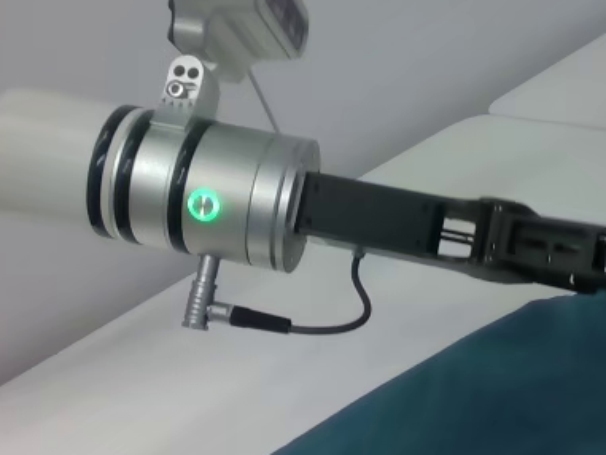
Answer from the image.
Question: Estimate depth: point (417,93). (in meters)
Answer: ~0.901 m.

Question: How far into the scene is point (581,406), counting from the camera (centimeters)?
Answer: ~41.3 cm.

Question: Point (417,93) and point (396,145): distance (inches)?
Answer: ~2.1 in.

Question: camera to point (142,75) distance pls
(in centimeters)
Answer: ~81.1 cm.

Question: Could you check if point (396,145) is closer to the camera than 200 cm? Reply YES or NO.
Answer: YES.

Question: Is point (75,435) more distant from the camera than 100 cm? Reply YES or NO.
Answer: NO.

